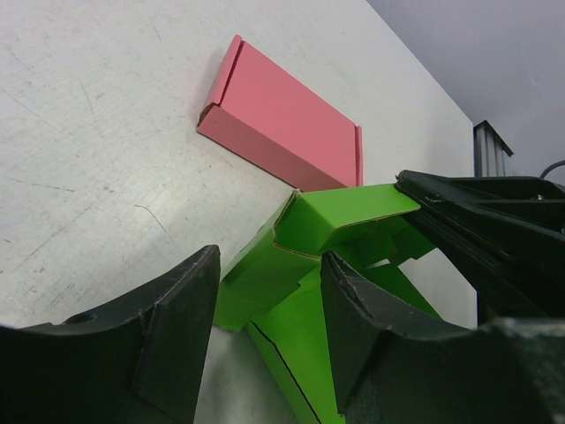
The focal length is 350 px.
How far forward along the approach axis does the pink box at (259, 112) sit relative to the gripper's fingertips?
11.8 cm
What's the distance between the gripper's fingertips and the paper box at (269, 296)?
2.0 cm
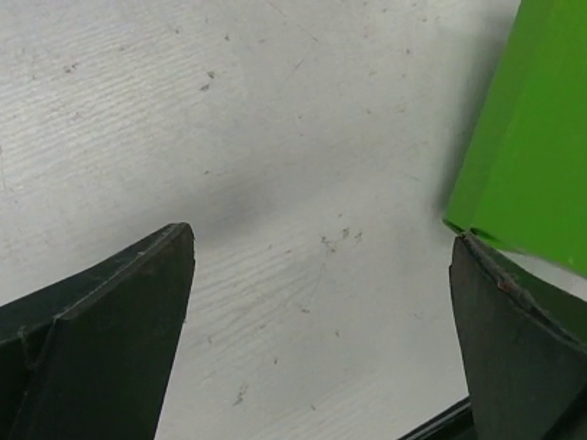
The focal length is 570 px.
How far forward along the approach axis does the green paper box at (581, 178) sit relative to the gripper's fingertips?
7.2 cm
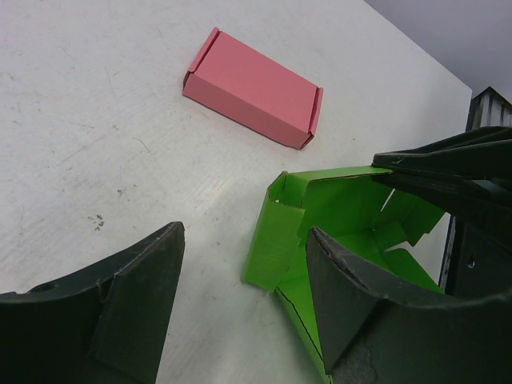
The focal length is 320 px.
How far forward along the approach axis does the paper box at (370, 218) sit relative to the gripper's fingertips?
8.1 cm
